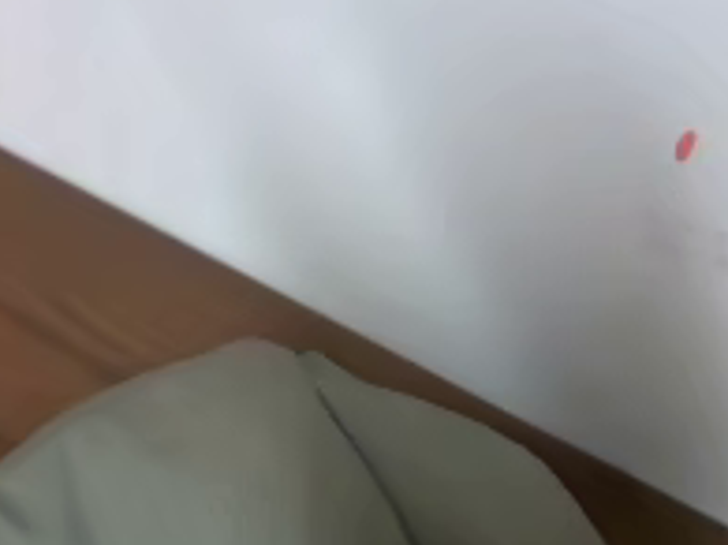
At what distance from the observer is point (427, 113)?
0.44 metres

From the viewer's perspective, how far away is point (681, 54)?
37.6cm

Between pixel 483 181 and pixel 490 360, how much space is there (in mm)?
94

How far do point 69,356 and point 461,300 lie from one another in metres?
0.17

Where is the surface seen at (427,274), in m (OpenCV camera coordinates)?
(0.024, 0.002, 0.496)

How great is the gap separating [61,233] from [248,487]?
21.0cm

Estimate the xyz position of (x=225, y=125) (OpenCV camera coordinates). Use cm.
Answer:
(-5.7, -5.8, 49.7)

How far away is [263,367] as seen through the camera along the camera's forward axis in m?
0.43

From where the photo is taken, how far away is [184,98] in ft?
1.64

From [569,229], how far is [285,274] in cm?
14.6

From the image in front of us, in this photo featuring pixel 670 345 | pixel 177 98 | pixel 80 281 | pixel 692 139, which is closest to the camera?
pixel 692 139

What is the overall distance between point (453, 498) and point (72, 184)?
269 mm

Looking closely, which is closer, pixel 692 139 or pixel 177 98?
pixel 692 139

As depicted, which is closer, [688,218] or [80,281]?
[688,218]

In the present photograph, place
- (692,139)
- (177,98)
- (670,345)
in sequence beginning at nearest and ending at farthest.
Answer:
(692,139), (670,345), (177,98)

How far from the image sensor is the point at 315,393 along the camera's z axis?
1.420ft

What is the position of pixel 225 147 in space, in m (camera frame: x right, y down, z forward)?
(-0.058, -0.050, 0.506)

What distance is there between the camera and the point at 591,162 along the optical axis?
417 millimetres

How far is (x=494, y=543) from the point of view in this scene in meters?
0.40

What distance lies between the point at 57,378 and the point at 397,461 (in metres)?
0.17

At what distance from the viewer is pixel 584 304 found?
46.2cm

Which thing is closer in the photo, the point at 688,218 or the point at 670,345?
the point at 688,218

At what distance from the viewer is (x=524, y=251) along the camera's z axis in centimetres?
46.0
